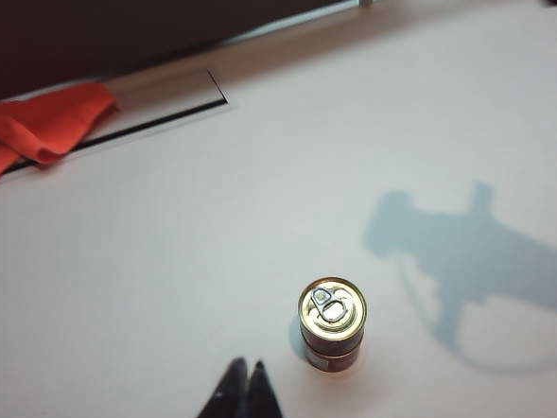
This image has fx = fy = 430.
Is the surface at x=480, y=31 more remote from the camera than the surface at x=221, y=250?
yes
Is the surface at x=342, y=118 more than 40 centimetres from where the picture was taken?
yes
Is the surface at x=36, y=209 nearer than 90 centimetres to the camera or not?
yes
what is distance of the surface at x=201, y=402 to the camera
(in centimetres)
37.4
Is the surface at x=520, y=219 or is the surface at x=259, y=78 the farther one from the camera?
surface at x=259, y=78
